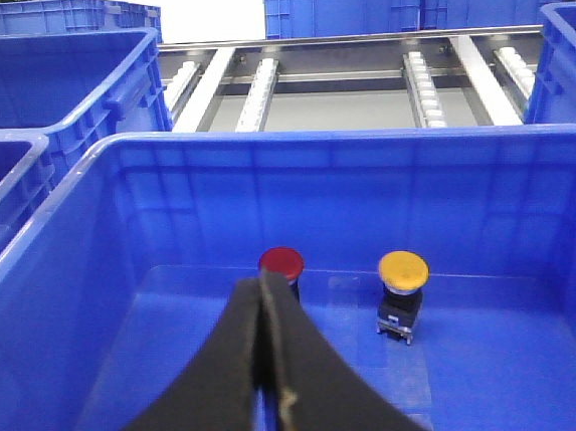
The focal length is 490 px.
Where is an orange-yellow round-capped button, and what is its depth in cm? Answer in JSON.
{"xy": [402, 269], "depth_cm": 39.8}
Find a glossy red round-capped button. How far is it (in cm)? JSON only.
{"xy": [284, 260], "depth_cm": 42.6}
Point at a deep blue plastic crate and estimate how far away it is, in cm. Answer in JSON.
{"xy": [365, 4], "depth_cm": 138.7}
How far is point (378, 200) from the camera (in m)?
0.449
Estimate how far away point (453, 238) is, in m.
0.461
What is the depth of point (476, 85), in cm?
81.4
